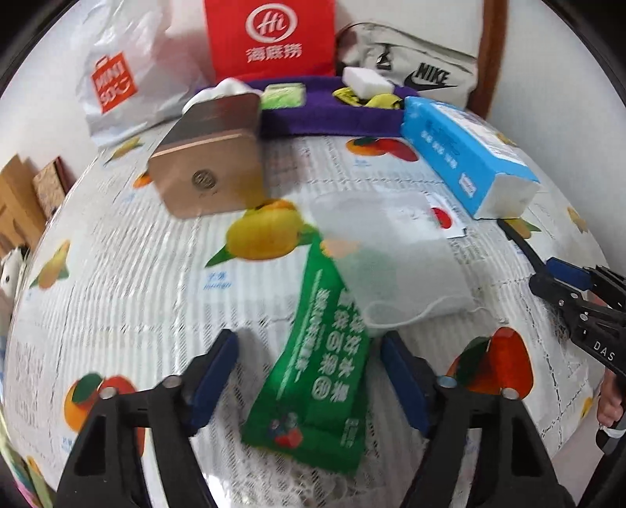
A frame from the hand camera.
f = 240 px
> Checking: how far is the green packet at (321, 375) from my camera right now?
10.6 cm
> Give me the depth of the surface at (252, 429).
9.4 cm
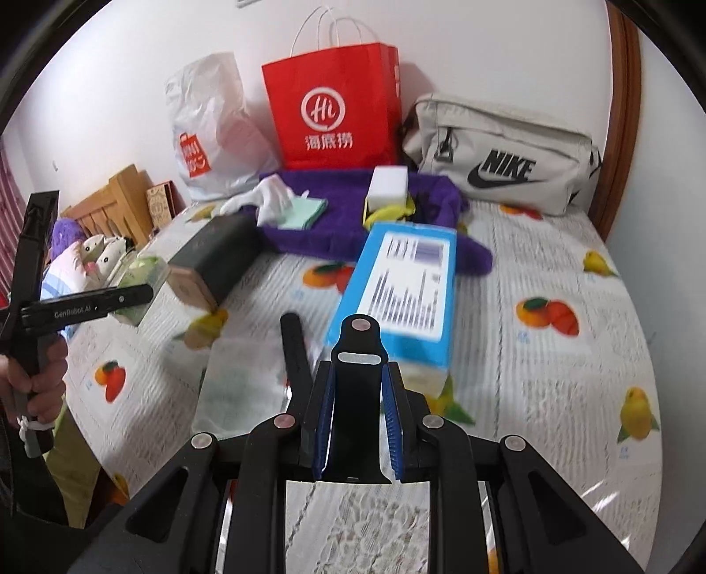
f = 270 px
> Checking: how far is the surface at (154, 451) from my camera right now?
17.8 cm
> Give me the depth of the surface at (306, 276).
32.2 cm
